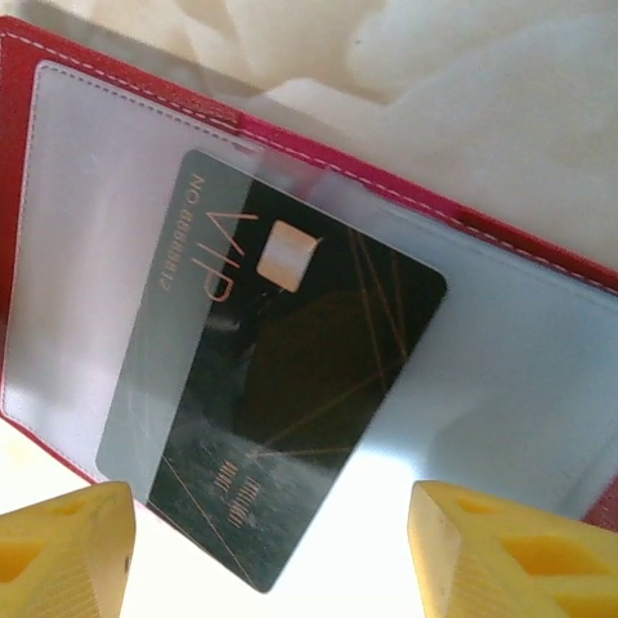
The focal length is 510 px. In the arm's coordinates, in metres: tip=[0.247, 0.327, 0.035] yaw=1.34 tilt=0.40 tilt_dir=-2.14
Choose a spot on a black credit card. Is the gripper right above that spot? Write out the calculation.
Black credit card: pixel (281, 386)
Going straight down, the gripper lands at: (295, 464)
Error right in the picture ≈ -0.003 m
Error up in the picture ≈ 0.018 m
Picture right, in the arm's axes = (cos(yaw), sin(yaw)) = (cos(1.34), sin(1.34)) = (0.229, 0.973)
Picture up, in the arm's axes = (-sin(yaw), cos(yaw)) = (-0.973, 0.229)
Move = error right · picture right + error up · picture up = -0.003 · (0.229, 0.973) + 0.018 · (-0.973, 0.229) = (-0.018, 0.001) m
Target = tip + move = (0.247, 0.327) + (-0.018, 0.001) = (0.229, 0.328) m
Distance to move = √((-0.018)² + 0.001²) = 0.018 m
Lined up (within 0.02 m)? 0.018 < 0.02, so yes
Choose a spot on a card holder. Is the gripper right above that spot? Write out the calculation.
Card holder: pixel (8, 155)
Going straight down, the gripper lands at: (295, 464)
Error right in the picture ≈ -0.070 m
Error up in the picture ≈ 0.062 m
Picture right, in the arm's axes = (cos(yaw), sin(yaw)) = (cos(1.34), sin(1.34)) = (0.229, 0.973)
Picture up, in the arm's axes = (-sin(yaw), cos(yaw)) = (-0.973, 0.229)
Move = error right · picture right + error up · picture up = -0.070 · (0.229, 0.973) + 0.062 · (-0.973, 0.229) = (-0.076, -0.054) m
Target = tip + move = (0.247, 0.327) + (-0.076, -0.054) = (0.171, 0.273) m
Distance to move = √((-0.076)² + (-0.054)²) = 0.093 m
Lined up (within 0.02 m)? 0.093 ≥ 0.02, so no
